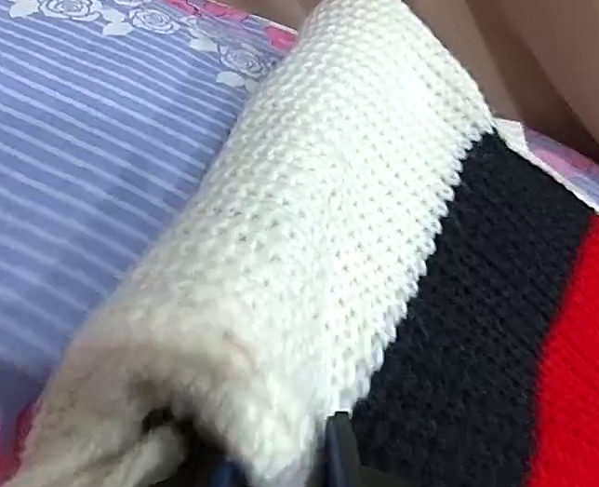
Input: please estimate depth for point <248, 182>
Output: 138mm
Input: Can you tell me whether the small knit sweater @ <468, 276> or point <262, 344> is closer to the camera?
Output: Point <262, 344>
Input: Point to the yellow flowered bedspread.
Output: Not in view
Input: How much distance separates the camera from point <290, 7>?
Output: 307mm
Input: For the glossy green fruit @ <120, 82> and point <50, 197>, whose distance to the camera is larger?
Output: No glossy green fruit visible
